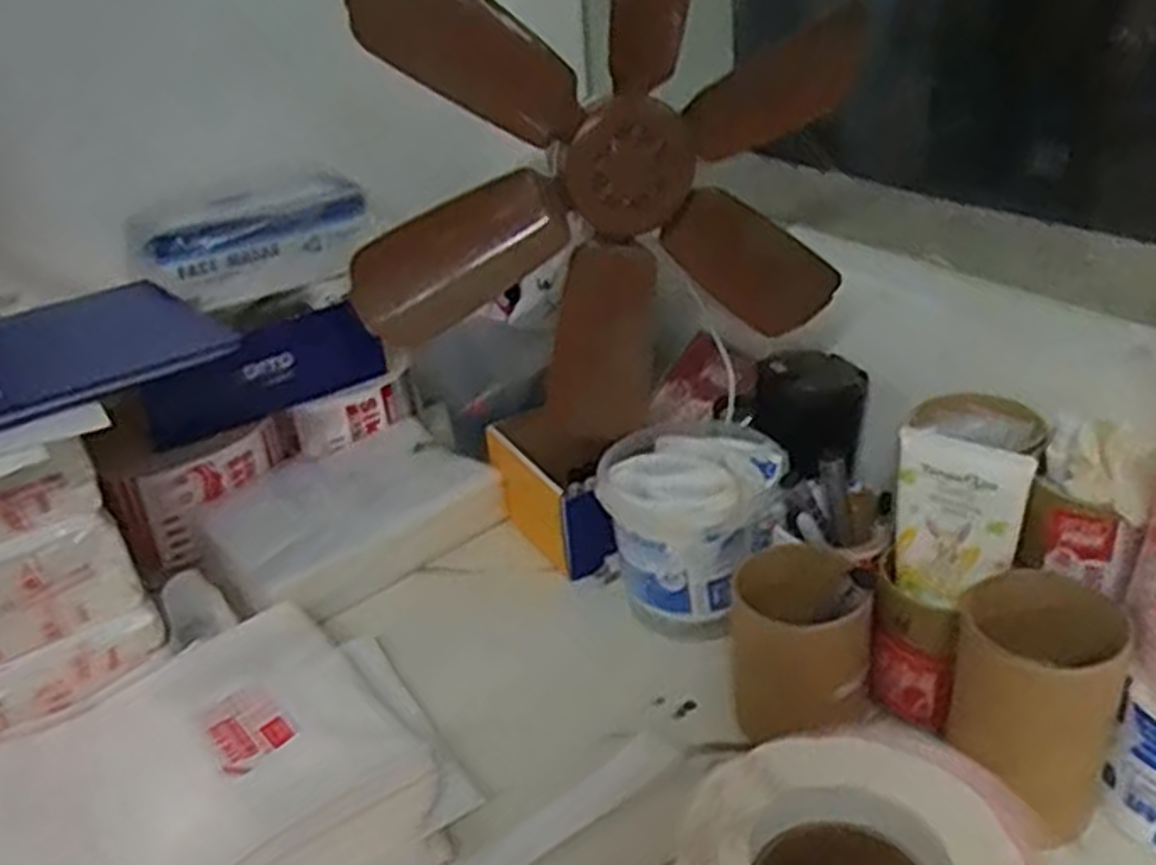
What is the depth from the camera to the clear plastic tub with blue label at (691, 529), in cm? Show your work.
Edge pixels: (691, 423), (691, 638)
Real size parallel to the image plane ≈ 15.9 cm
Size in the image = 638 − 423 = 215 px
Focal length ≈ 1000 px
Depth = focal length × real size / size in the image = 1000 × 15.9 / 215 = 74.0 cm
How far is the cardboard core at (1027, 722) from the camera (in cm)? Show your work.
Edge pixels: (1055, 572), (1055, 843)
Real size parallel to the image plane ≈ 14.5 cm
Size in the image = 843 − 572 = 271 px
Depth = focal length × real size / size in the image = 1000 × 14.5 / 271 = 53.5 cm
